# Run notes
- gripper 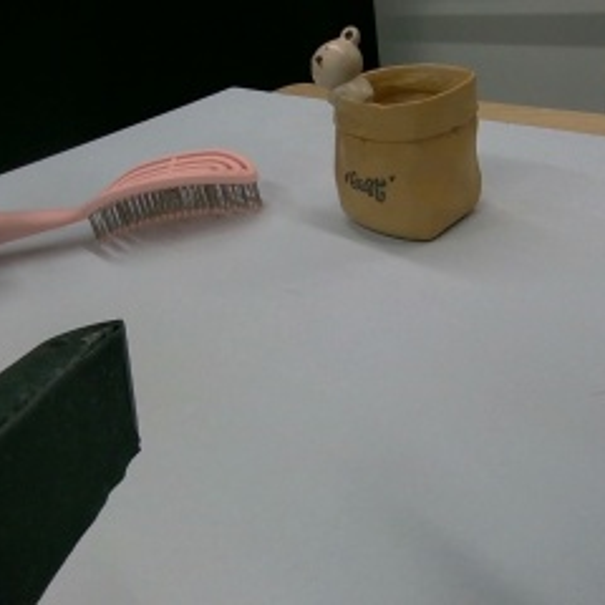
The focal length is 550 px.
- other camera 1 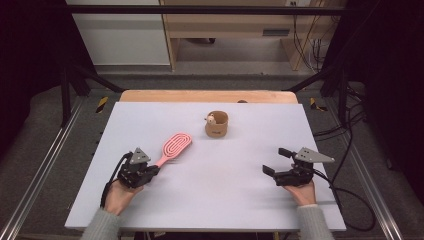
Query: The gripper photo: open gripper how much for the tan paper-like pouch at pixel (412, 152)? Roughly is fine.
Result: That'd be about 0.08m.
